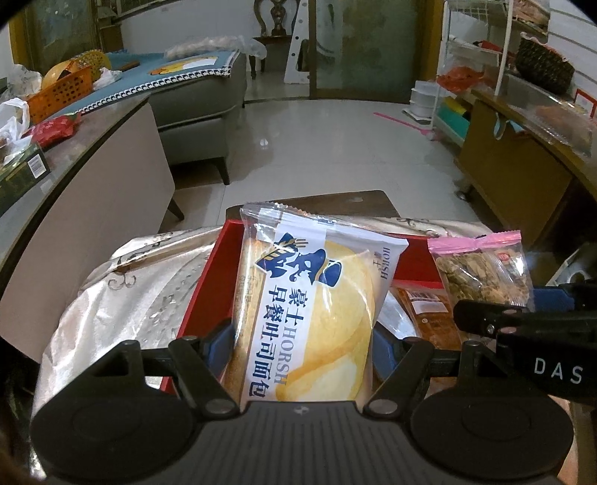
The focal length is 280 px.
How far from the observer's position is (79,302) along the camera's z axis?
257 mm

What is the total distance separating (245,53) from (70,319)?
46.66 inches

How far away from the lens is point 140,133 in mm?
486

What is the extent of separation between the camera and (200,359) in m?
0.081

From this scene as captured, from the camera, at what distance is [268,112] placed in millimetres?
1403

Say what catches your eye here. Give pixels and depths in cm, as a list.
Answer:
- toast bread pack [310,317]: 13.5 cm
- orange-brown packet [429,313]: 23.0 cm

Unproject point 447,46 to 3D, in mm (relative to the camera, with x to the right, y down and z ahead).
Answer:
(654, -946, 835)

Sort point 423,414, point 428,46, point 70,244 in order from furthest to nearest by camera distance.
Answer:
point 428,46 → point 70,244 → point 423,414

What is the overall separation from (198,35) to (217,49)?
1.996 metres

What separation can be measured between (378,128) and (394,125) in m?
0.125

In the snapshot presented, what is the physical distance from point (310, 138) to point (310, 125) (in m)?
0.160

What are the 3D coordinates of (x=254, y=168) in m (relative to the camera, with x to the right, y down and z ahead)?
(-0.171, -0.328, 0.971)

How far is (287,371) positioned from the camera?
12.9 centimetres

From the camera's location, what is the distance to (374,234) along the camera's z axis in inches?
5.81

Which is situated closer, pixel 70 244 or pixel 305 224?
pixel 305 224

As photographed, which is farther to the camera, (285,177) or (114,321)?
(285,177)

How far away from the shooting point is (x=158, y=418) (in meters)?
0.050

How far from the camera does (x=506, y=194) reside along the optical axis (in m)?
0.570
